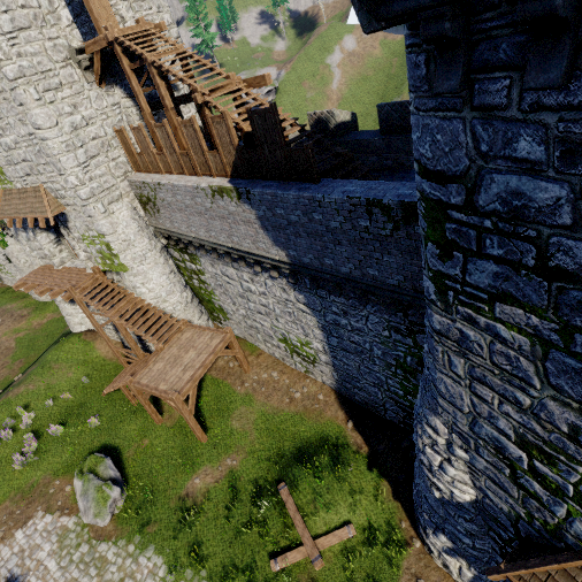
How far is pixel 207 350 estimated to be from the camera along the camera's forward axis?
1694 centimetres

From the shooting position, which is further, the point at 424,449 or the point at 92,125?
the point at 92,125

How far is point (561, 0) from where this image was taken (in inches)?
110

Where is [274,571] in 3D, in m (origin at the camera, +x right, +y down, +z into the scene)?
(-0.57, 9.08, 12.30)

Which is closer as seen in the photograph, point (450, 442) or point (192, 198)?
point (450, 442)

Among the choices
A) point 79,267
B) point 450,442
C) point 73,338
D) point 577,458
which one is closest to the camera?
point 577,458

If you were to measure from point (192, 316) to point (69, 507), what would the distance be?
10103mm

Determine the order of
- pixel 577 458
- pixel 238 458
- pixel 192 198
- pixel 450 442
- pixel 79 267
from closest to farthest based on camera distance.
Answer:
pixel 577 458
pixel 450 442
pixel 192 198
pixel 238 458
pixel 79 267

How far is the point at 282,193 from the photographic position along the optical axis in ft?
34.4

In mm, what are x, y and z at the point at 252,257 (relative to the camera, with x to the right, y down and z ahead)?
(-1488, -1318, 13931)

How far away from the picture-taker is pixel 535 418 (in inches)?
232

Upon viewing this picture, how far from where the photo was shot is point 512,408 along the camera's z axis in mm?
6243

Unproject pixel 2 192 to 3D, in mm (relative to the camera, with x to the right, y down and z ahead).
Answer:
(-15434, -5288, 19058)

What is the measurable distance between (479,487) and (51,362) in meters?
24.2

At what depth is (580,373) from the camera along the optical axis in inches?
189

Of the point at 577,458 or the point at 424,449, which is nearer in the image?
the point at 577,458

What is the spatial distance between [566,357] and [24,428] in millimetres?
24380

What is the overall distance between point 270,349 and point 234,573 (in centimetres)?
924

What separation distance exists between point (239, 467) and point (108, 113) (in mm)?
16836

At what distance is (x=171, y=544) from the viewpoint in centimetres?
1377

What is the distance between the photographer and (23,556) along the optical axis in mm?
14966

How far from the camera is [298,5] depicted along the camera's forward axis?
77.6 metres

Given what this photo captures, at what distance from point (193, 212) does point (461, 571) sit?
1472 cm
